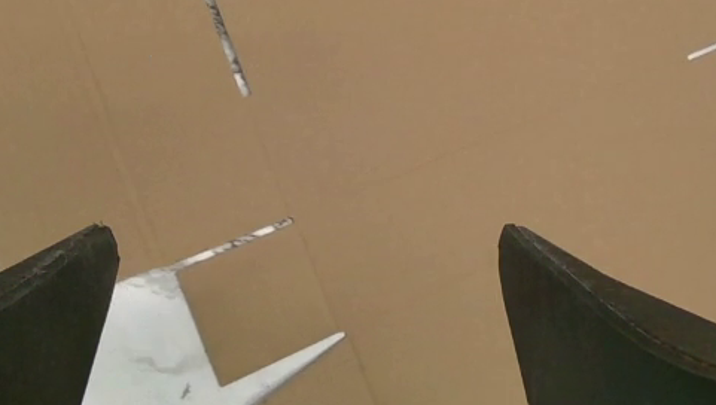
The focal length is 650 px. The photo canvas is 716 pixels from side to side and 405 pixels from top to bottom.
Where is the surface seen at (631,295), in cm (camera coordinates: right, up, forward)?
(4.3, -1.4, 10.4)

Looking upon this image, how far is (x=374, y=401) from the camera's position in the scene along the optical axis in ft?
1.012

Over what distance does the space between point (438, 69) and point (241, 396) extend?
0.186m

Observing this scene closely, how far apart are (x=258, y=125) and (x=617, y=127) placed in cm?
20.1

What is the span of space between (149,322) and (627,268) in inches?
9.77

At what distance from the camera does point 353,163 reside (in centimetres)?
31.5

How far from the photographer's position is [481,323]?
1.074 feet

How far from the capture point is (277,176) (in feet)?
0.994

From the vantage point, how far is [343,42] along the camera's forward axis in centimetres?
31.8

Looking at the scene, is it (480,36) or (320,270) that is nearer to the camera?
(320,270)

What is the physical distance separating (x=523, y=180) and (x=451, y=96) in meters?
0.058

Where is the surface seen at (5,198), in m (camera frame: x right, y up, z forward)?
(-0.150, 0.002, 0.268)

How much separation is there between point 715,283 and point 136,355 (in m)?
0.312

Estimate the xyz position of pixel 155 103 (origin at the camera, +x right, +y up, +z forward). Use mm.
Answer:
(-93, 45, 289)

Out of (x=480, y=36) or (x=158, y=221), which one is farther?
(x=480, y=36)

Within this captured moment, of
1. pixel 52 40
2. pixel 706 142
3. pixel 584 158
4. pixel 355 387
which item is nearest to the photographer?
pixel 52 40

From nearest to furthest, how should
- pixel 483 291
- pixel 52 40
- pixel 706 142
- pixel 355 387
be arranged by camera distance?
1. pixel 52 40
2. pixel 355 387
3. pixel 483 291
4. pixel 706 142

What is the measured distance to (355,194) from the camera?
314 millimetres

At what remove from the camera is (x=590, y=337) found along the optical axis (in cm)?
10.1

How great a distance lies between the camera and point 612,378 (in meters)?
0.093

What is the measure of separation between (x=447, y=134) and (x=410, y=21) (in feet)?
0.203

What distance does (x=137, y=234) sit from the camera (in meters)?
0.283

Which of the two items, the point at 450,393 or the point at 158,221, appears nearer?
the point at 158,221
